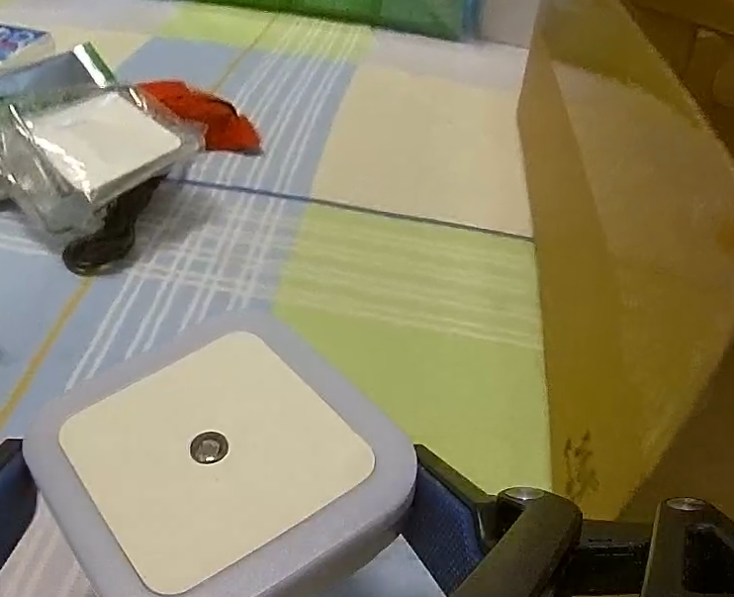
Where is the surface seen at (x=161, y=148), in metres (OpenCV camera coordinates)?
(-0.084, -0.063, 0.294)

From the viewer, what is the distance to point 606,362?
0.21 m

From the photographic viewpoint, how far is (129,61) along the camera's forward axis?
434mm

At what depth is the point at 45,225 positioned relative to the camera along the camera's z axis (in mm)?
280

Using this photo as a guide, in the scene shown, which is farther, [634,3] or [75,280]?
[634,3]

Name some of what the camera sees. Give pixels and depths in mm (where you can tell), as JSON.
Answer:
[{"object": "red wrapper", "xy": [206, 110]}, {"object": "white square night light", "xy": [217, 474], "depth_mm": 116}]

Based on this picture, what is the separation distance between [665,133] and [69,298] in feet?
0.70

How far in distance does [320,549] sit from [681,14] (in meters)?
0.40

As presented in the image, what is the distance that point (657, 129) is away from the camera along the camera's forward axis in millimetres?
187

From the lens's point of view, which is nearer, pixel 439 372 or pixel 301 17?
pixel 439 372

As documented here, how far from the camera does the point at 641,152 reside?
19.9 cm

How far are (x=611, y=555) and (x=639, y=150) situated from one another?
0.14 metres

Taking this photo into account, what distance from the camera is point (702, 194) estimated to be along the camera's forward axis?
6.07 inches

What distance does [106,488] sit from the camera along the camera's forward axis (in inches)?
4.43

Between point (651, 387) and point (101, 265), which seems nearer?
point (651, 387)

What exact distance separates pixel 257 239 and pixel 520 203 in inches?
5.51

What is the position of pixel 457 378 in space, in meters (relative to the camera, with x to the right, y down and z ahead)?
(0.033, 0.029, 0.269)

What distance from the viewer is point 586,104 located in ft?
0.88
